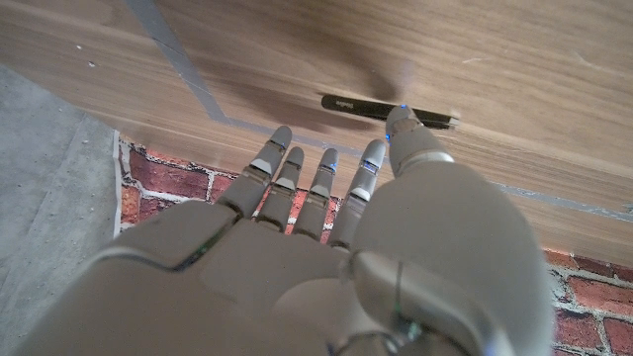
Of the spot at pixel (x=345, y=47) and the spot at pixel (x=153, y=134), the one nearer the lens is the spot at pixel (x=345, y=47).
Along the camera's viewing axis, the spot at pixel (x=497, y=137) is 16 centimeters out.
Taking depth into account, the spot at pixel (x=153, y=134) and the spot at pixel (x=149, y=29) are 26 centimeters apart.
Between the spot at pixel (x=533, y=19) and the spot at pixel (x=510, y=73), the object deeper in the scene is the spot at pixel (x=510, y=73).
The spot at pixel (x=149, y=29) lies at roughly 13 centimeters from the camera.
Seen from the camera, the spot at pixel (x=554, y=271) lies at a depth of 48 centimeters.
